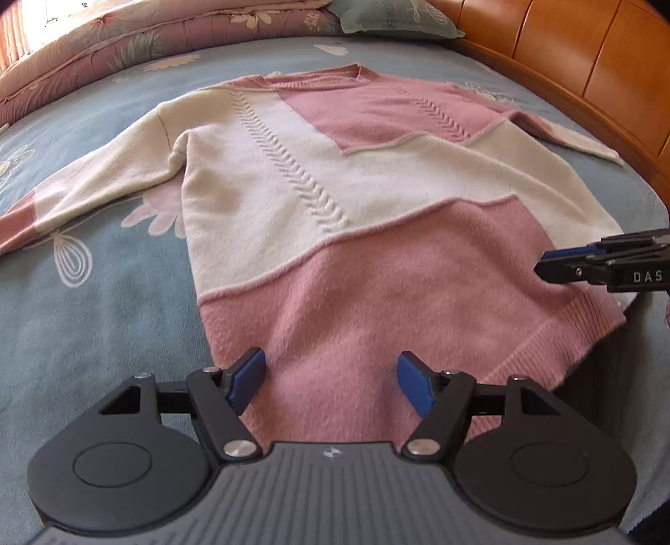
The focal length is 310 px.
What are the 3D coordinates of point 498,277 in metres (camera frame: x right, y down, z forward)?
(0.120, -0.004, 0.203)

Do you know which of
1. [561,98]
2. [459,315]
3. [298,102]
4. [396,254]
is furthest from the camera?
[561,98]

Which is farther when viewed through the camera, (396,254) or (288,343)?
(396,254)

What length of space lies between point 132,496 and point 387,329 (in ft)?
0.495

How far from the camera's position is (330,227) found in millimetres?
208

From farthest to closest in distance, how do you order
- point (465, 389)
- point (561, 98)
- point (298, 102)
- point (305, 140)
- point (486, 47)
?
1. point (486, 47)
2. point (561, 98)
3. point (298, 102)
4. point (305, 140)
5. point (465, 389)

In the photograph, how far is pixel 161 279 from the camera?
18.5 cm

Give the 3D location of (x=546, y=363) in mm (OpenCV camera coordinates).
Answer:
(139, 52, 162)

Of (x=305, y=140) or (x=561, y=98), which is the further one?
(x=561, y=98)

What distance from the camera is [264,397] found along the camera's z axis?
0.473 ft

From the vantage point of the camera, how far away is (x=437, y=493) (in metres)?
0.045

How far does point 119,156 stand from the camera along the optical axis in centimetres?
24.1

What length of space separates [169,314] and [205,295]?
2.8 centimetres

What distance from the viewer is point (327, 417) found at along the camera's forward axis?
5.43 inches

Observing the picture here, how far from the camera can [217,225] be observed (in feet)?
0.691

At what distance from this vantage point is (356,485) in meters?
0.048

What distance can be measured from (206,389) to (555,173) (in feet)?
1.317

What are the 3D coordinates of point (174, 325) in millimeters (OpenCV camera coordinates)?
(-93, 25, 167)

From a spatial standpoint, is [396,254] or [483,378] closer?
[483,378]

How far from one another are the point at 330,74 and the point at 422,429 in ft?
1.732

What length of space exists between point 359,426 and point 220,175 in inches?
8.34

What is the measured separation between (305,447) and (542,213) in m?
0.313

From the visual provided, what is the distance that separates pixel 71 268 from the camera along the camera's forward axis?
181 millimetres
